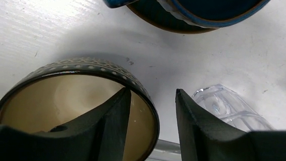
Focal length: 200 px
Query: How far is the dark teal plate located at <151, 16> beyond where the jaws currently end, along the gripper axis? Round it. Write numbers in words.
Result: two inches
Query: Is the brown bowl located at <65, 97> sitting left or right of the fingertips?
Result: left
